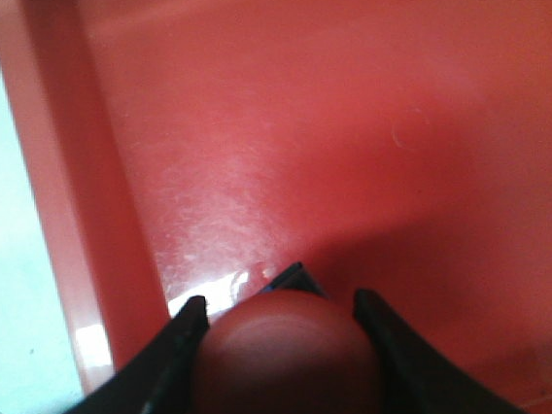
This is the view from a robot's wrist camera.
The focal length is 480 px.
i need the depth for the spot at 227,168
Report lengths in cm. Close to 19.2 cm.
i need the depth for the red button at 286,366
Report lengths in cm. Close to 8.6 cm.
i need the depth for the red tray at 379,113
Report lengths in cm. Close to 19.2 cm.
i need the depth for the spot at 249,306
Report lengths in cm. Close to 9.3 cm.
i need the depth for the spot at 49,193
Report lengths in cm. Close to 16.1 cm.
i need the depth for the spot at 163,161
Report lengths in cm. Close to 19.3 cm.
